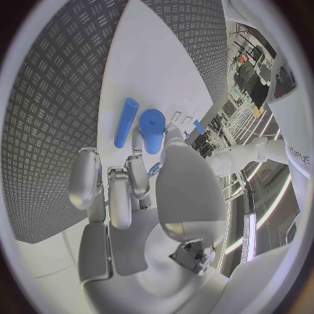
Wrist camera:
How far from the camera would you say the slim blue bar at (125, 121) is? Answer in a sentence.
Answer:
The depth at the slim blue bar at (125, 121) is 82 mm.
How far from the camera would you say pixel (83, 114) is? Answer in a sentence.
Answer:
The depth at pixel (83, 114) is 62 mm.
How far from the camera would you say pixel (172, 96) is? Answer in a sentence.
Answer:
The depth at pixel (172, 96) is 119 mm.
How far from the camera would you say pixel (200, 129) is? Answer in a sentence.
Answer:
The depth at pixel (200, 129) is 254 mm.
